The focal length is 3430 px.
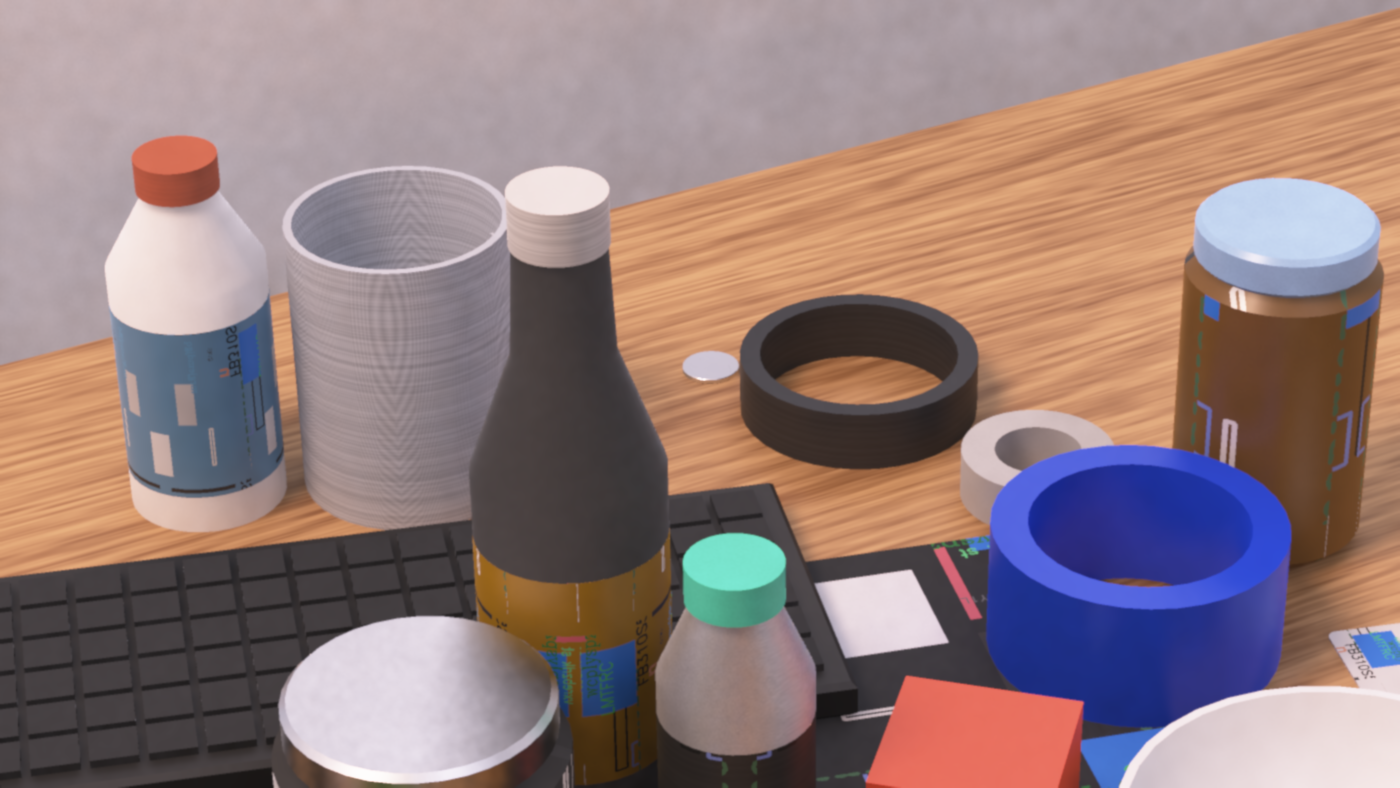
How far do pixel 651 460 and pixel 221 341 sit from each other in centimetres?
25.6

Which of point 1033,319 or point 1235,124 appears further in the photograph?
point 1235,124

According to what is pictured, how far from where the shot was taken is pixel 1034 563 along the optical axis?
3.751 ft

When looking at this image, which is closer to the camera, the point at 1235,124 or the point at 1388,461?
the point at 1388,461

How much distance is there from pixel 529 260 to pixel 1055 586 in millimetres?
246

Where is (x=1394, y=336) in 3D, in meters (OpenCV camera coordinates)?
(0.276, -0.023, 1.365)

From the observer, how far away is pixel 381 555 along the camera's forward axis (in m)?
1.209

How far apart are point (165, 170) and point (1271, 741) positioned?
428 mm

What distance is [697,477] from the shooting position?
128.4 cm

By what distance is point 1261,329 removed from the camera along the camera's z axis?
1.170 metres

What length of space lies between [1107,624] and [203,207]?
350mm

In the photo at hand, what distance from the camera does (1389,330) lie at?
1.369 meters

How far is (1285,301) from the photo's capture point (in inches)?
45.92

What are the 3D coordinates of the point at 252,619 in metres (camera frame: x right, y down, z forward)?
(-0.154, 0.077, 1.177)

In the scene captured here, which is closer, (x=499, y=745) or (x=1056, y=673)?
(x=499, y=745)

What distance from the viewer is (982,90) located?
1.686m

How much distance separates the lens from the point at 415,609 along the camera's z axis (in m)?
1.180
